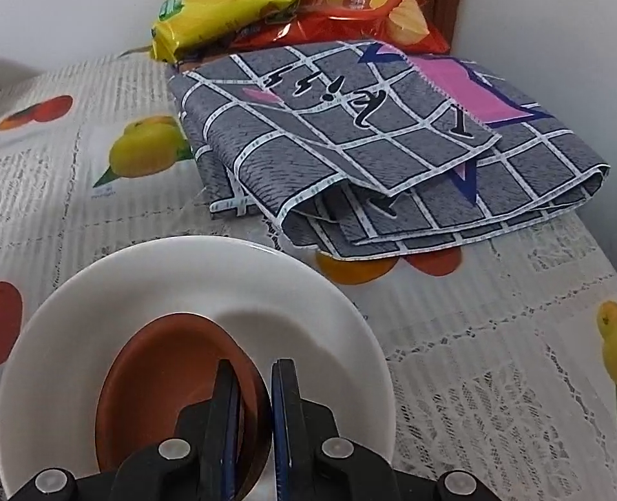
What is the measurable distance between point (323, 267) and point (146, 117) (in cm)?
18.8

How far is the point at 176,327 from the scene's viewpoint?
0.122 meters

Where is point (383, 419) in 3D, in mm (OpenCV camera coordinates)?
(22, 46, 101)

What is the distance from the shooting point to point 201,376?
12.2 centimetres

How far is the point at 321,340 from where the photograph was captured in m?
0.128

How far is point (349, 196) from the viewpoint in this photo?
0.663 feet

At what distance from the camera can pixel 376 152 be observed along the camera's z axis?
0.707 ft

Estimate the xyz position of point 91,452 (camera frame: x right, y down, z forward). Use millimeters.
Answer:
(-74, 71, 111)

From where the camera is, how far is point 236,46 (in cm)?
34.2

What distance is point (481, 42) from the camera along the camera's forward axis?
44.1cm

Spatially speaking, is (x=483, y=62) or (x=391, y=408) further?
(x=483, y=62)

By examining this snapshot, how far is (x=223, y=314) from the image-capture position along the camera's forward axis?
5.58 inches

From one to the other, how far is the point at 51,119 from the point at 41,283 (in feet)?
0.639

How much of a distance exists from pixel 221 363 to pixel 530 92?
0.461 m

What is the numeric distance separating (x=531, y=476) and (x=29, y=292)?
26.8cm

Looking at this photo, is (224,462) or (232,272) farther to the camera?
(232,272)

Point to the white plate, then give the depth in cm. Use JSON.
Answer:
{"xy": [313, 296], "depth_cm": 12.9}

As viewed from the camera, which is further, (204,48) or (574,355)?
(204,48)
